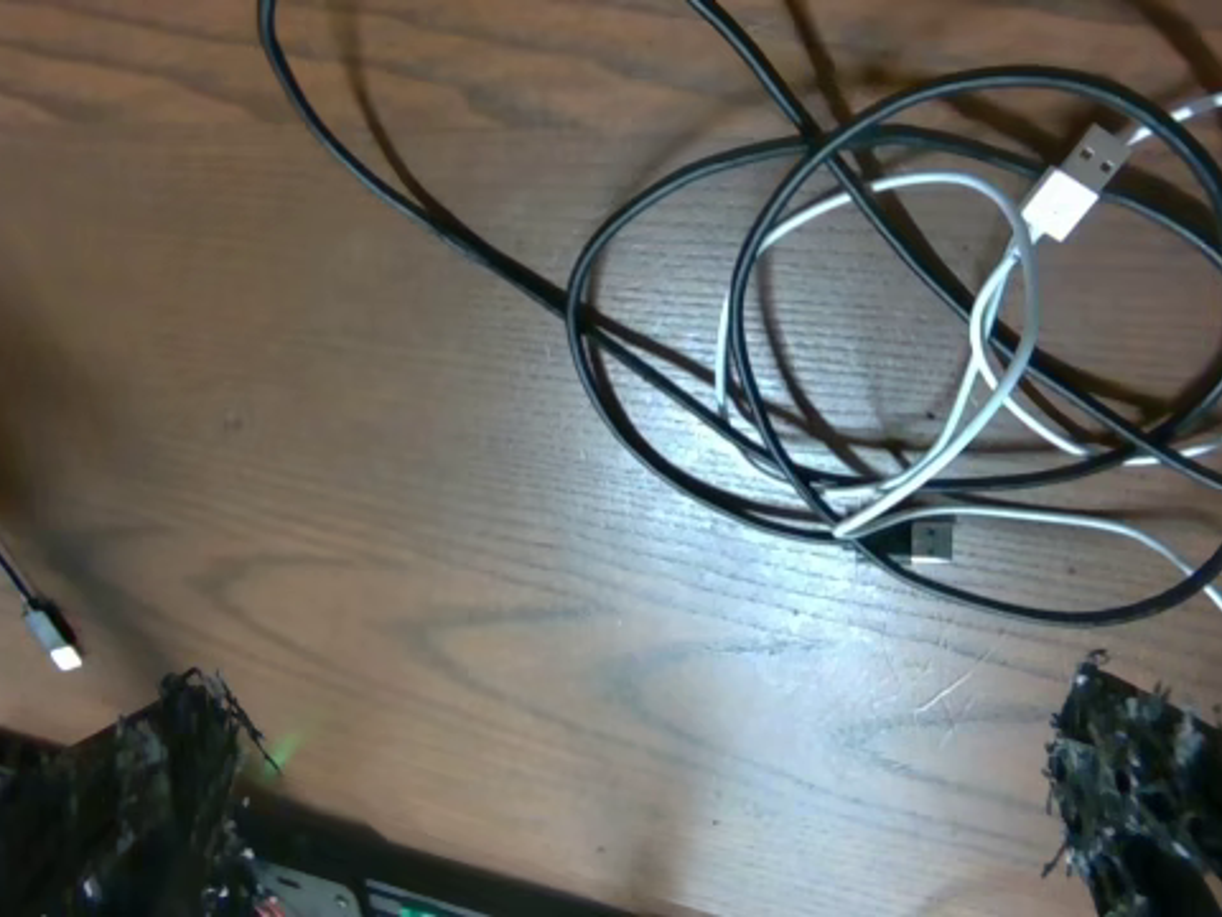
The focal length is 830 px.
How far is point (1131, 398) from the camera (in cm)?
23.4
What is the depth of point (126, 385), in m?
0.352
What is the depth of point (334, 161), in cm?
27.3
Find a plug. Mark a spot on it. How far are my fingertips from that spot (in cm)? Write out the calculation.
Where the fingertips would meet: at (622, 758), depth ≈ 9.5 cm
Plug: at (47, 622), depth ≈ 44.7 cm
Forward = object depth - fingertip depth = 44.7 - 9.5 = 35.2 cm
Right of the fingertips ≈ -31.5 cm
Down from the fingertips ≈ 5.7 cm
Straight-line distance = sqrt(forward^2 + right^2 + down^2) = sqrt(35.2^2 + (-31.5)^2 + 5.7^2) = 47.6 cm
